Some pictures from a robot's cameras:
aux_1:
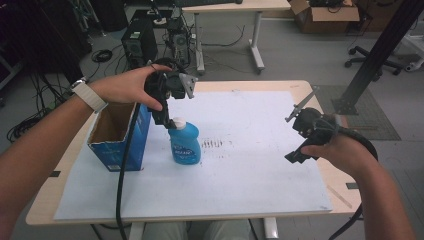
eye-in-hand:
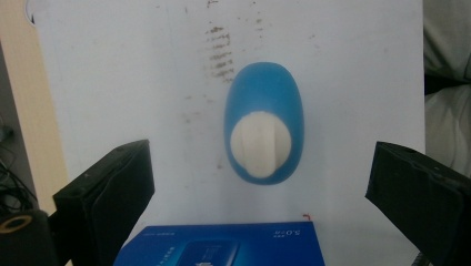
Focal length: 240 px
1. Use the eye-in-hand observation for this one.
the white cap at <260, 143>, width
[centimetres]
3.2 cm.
